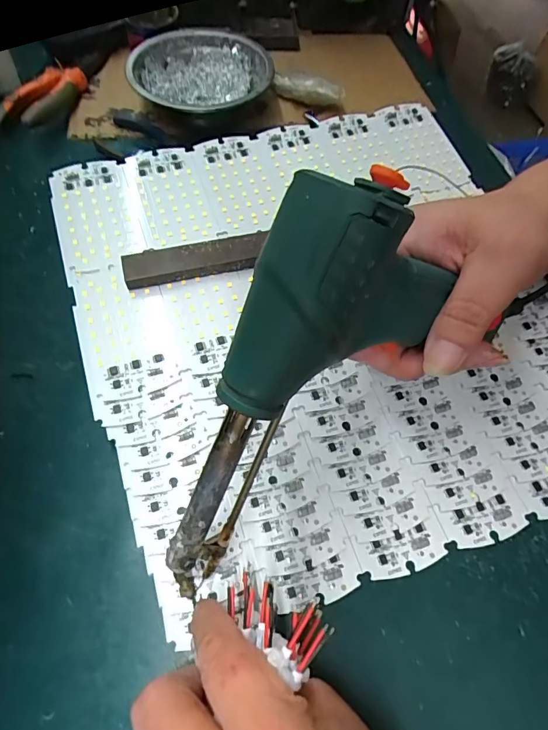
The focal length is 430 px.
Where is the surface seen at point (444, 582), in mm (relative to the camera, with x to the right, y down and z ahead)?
(87, 111, 222)

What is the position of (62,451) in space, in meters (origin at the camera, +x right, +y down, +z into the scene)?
(-0.123, 0.050, 0.252)

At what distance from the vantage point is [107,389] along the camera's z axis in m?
0.239

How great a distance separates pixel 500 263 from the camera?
0.171m

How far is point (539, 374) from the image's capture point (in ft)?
0.896

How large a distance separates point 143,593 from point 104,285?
0.574ft

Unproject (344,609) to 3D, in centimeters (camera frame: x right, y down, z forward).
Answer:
(3.5, 12.1, 21.4)

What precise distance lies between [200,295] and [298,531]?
5.86 inches

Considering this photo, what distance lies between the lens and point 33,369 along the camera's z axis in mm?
275

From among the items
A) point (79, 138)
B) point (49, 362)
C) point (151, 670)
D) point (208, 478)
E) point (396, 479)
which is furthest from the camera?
point (79, 138)

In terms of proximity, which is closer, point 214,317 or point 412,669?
point 412,669

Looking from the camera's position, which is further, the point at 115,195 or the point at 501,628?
the point at 115,195

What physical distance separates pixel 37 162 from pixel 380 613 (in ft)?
1.406

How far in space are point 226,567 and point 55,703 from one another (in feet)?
0.299

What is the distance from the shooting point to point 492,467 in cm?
24.8

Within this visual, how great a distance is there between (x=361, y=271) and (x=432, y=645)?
185mm

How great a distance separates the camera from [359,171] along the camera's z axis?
1.067ft

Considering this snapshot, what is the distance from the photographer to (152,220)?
0.954ft

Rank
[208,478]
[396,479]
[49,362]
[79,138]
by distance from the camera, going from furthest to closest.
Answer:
1. [79,138]
2. [49,362]
3. [396,479]
4. [208,478]

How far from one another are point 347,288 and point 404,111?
29.6cm

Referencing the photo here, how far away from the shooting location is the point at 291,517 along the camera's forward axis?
0.229m

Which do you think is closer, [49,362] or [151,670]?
[151,670]

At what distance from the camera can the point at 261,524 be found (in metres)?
0.227
